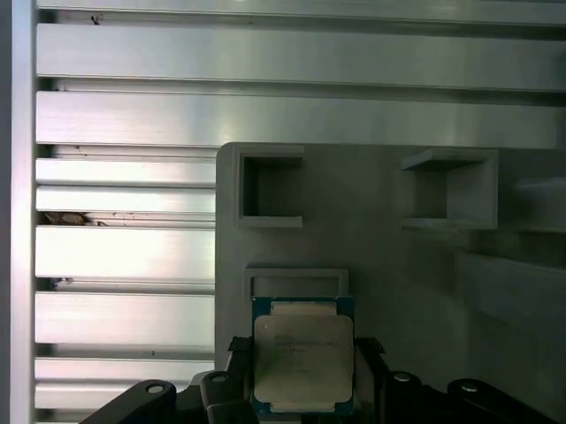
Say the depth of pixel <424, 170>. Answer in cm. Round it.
20

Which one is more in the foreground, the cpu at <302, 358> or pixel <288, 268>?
cpu at <302, 358>

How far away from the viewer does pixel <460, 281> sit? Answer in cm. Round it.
20

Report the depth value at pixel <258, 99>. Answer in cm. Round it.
20

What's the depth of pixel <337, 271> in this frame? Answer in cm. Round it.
19

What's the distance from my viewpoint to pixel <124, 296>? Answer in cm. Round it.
21

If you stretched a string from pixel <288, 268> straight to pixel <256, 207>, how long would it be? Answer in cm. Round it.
4

